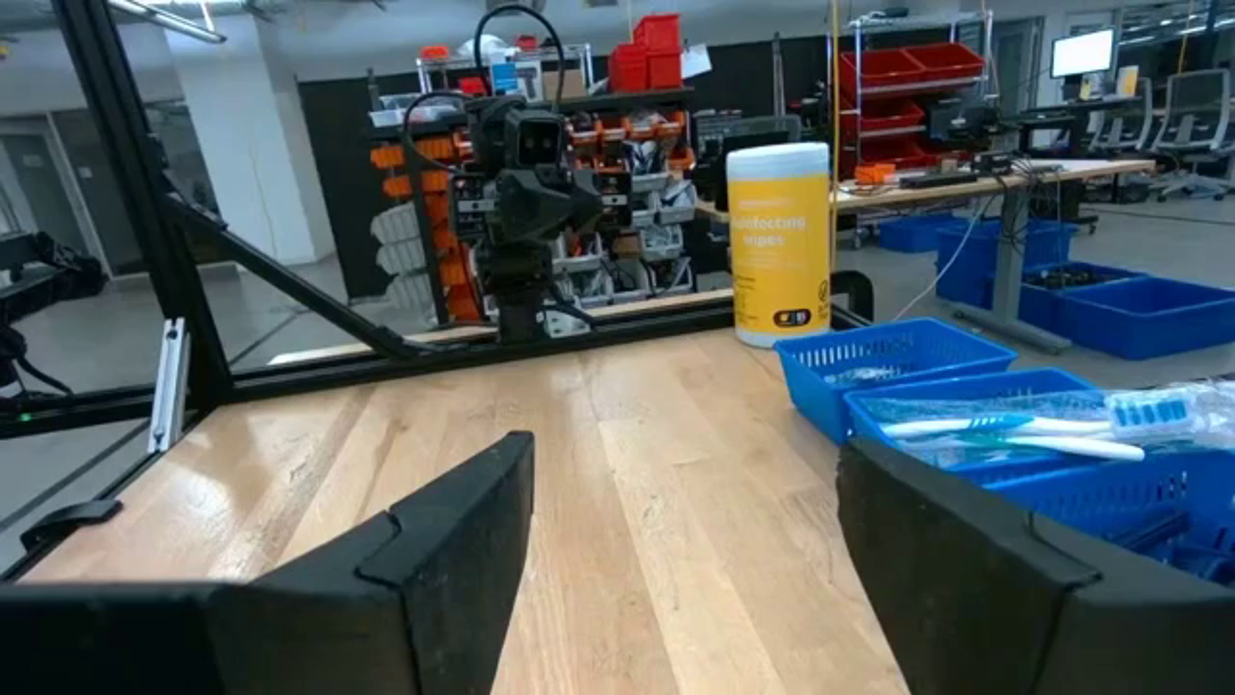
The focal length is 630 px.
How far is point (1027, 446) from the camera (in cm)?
34.1
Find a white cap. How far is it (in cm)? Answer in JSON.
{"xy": [778, 163], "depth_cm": 63.8}
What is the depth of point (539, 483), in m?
0.484
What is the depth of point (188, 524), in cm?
47.7
